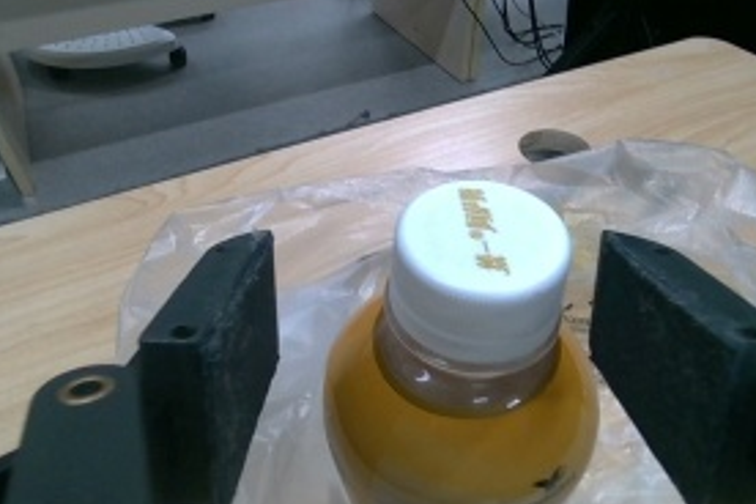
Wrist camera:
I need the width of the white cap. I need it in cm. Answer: 2.7 centimeters
